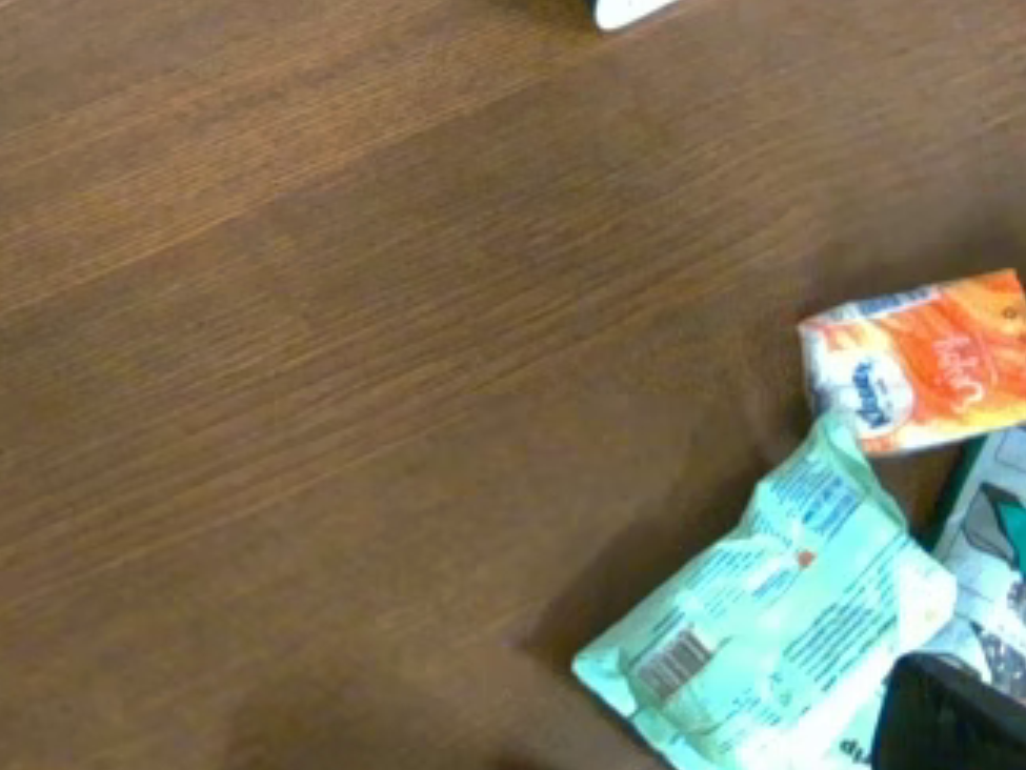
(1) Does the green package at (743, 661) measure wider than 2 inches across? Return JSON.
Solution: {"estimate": true}
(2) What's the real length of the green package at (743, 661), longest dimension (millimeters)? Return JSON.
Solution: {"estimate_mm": 112}
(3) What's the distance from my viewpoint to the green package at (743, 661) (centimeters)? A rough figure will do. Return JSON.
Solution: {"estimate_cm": 34}
